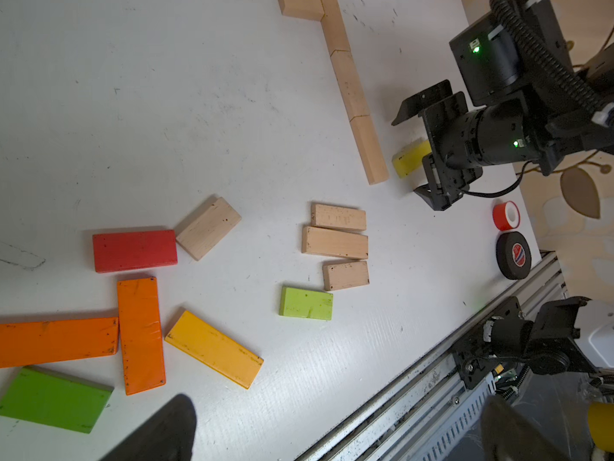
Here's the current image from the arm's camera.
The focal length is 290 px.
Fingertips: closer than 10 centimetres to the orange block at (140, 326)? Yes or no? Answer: No
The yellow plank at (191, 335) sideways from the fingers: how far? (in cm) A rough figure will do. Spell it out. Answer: Thirteen centimetres left
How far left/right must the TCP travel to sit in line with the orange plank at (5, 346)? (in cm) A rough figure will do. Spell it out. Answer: Twenty-four centimetres left
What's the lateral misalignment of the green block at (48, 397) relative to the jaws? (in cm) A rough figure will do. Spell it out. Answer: Twenty-one centimetres left
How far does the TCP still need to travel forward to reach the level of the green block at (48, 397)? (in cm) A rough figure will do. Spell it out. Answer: Eight centimetres
